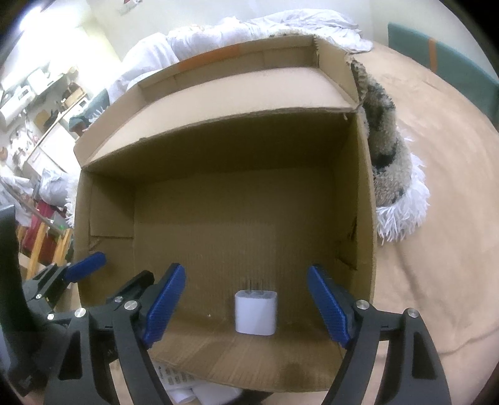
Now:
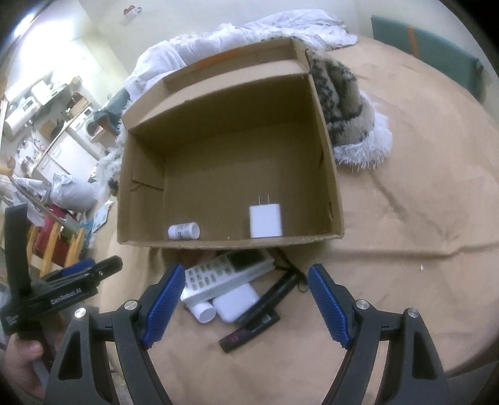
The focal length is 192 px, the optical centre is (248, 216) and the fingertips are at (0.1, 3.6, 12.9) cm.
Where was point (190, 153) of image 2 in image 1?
[164, 194]
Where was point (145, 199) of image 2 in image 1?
[109, 255]
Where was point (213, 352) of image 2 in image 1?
out of view
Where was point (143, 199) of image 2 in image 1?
[106, 255]
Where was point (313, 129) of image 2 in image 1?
[341, 184]
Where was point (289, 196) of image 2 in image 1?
[291, 275]
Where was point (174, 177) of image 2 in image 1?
[145, 224]
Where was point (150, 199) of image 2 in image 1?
[115, 252]
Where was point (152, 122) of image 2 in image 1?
[109, 160]
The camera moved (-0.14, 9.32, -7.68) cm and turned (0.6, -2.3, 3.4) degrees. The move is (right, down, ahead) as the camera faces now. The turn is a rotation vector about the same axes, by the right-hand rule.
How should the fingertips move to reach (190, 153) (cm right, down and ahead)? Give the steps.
Same point in image 1: (164, 194)
Lens distortion: too large to triangulate
Depth ≈ 32.3 cm
Right of the camera ≈ -10.4 cm
Down from the camera ≈ -11.3 cm
Offset = (right, down, depth) - fingertips = (-10.4, -11.3, 32.3) - (0.1, 3.6, 12.9) = (-10.5, -14.9, 19.4) cm
Would closing now pinch that exact spot? no
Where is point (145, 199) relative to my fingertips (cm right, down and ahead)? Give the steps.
Same point in image 1: (109, 255)
Lens distortion: too large to triangulate
Depth ≈ 28.9 cm
Right of the camera ≈ -17.2 cm
Down from the camera ≈ -2.8 cm
Offset = (right, down, depth) - fingertips = (-17.2, -2.8, 28.9) - (0.1, 3.6, 12.9) = (-17.3, -6.4, 16.0) cm
Would closing now pinch that exact spot? no
